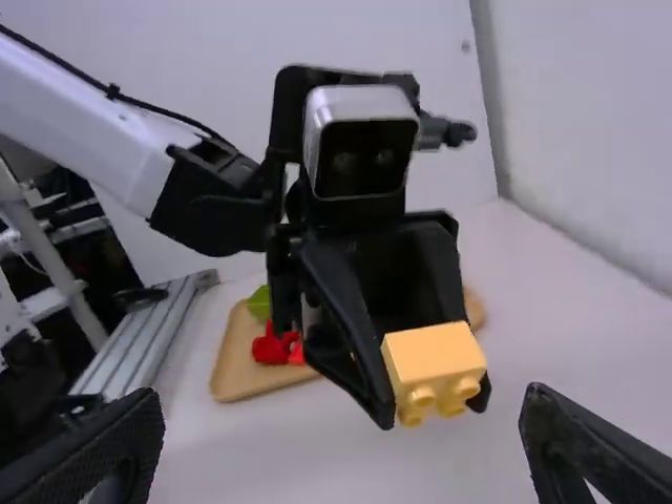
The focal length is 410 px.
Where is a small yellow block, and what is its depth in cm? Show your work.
Location: (435, 362)
Opposite edges: (391, 381), (486, 359)
Apparent span = sqrt((486 - 391)^2 + (381 - 359)^2) = 98 px
Physical span: about 3.4 cm
Distance from the camera = focal length * physical span / apparent span = 410 * 3.4 / 98 = 14.2 cm
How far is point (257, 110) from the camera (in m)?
0.78
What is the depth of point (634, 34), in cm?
45.0
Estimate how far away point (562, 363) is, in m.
0.43
